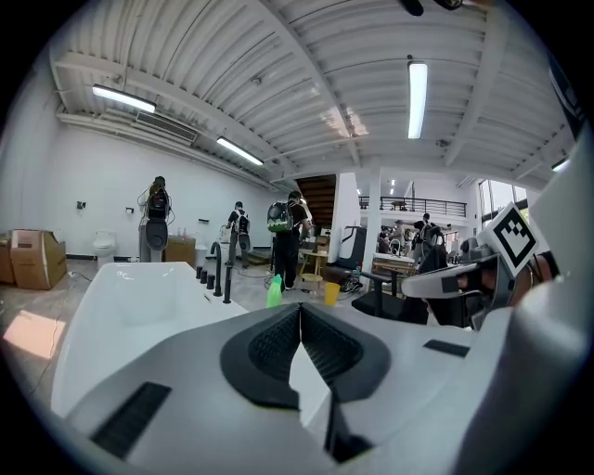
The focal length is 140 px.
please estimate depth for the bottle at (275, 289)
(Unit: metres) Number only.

0.426

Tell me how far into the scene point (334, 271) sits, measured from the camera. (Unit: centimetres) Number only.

295.7

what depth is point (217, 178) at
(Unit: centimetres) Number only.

331.4

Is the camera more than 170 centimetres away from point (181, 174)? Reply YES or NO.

YES.

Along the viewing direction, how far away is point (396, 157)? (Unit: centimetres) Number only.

236.4

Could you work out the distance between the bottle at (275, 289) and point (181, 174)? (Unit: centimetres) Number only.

367.8

